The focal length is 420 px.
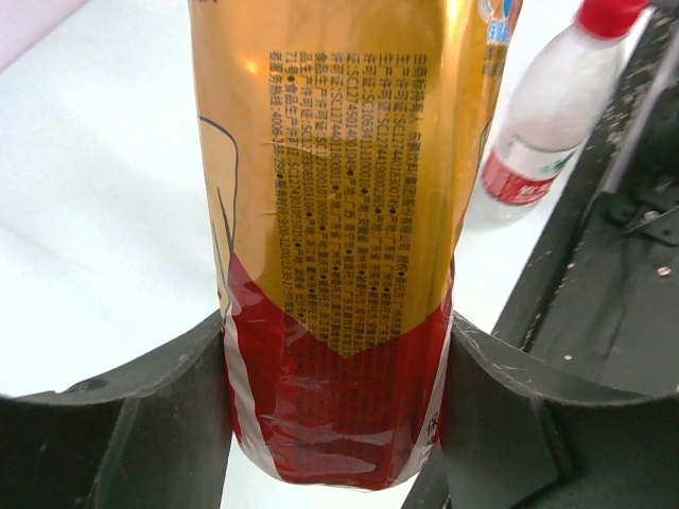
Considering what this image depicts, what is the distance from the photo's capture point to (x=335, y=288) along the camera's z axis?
8.8 centimetres

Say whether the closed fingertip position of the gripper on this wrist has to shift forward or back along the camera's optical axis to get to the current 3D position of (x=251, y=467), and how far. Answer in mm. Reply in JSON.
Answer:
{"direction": "forward", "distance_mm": 192}

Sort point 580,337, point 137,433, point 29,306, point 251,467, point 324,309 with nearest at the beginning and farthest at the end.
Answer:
point 137,433 < point 324,309 < point 251,467 < point 580,337 < point 29,306

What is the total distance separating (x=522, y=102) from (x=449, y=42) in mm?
268

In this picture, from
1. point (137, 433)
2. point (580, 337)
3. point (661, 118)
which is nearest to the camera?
point (137, 433)

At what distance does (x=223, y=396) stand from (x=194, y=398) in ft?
0.069

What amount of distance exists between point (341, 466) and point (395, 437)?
0.018 metres

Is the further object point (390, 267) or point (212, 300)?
point (212, 300)

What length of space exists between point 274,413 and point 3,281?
45.8cm

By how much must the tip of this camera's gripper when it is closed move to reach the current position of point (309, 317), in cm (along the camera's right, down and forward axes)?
(-0.6, -0.5, -5.8)

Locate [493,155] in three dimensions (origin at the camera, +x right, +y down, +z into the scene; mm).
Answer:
(130, -89, 357)

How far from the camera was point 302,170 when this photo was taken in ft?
0.258

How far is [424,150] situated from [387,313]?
0.035m

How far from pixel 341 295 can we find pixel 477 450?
1.76 inches

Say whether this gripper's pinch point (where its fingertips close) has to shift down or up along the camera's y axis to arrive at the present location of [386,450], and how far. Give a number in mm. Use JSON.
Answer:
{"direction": "down", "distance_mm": 33}

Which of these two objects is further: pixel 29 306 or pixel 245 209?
pixel 29 306

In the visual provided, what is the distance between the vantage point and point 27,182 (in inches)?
18.53

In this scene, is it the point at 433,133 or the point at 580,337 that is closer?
the point at 433,133

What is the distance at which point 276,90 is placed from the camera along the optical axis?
0.241 feet

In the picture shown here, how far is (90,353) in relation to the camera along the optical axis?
0.386 meters

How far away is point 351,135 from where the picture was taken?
7.5 centimetres

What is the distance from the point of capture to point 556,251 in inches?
16.07

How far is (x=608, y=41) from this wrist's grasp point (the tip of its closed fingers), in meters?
0.243

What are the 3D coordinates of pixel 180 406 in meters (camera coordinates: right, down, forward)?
(-0.033, 0.030, 0.084)

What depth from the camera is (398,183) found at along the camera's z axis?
0.079 m

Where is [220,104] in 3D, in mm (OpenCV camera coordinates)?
(-23, -29, 77)

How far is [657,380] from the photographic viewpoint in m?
0.353
